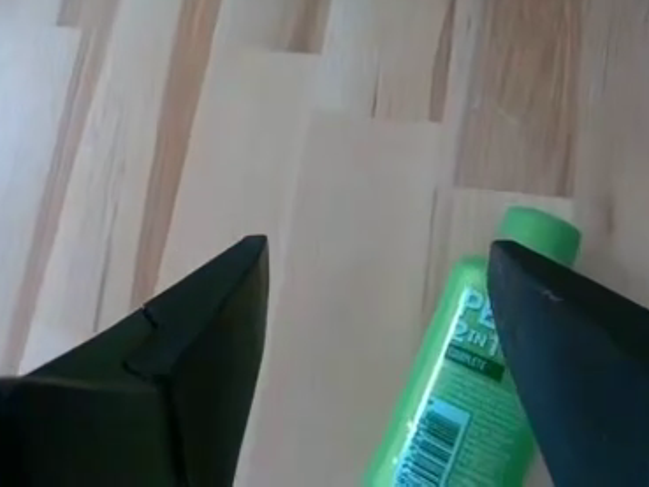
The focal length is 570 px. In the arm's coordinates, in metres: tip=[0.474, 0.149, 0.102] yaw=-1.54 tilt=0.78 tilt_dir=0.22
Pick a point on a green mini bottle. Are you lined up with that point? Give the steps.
Green mini bottle: pixel (466, 384)
Spot straight below the gripper: (408, 333)
Error right in the picture: about 0.016 m
Error up in the picture: about -0.017 m
Picture right, in the arm's axes = (cos(yaw), sin(yaw)) = (cos(-1.54), sin(-1.54)) = (0.031, -1.000)
Picture up, in the arm's axes = (-sin(yaw), cos(yaw)) = (1.000, 0.031)
Move = error right * picture right + error up * picture up = 0.016 * (0.031, -1.000) + (-0.017) * (1.000, 0.031) = (-0.017, -0.017) m
Goal = tip + move = (0.474, 0.149) + (-0.017, -0.017) = (0.457, 0.132) m
Length of the move = sqrt((-0.017)^2 + (-0.017)^2) = 0.024 m
Lined up (within 0.02 m)? 0.024 >= 0.02, so no
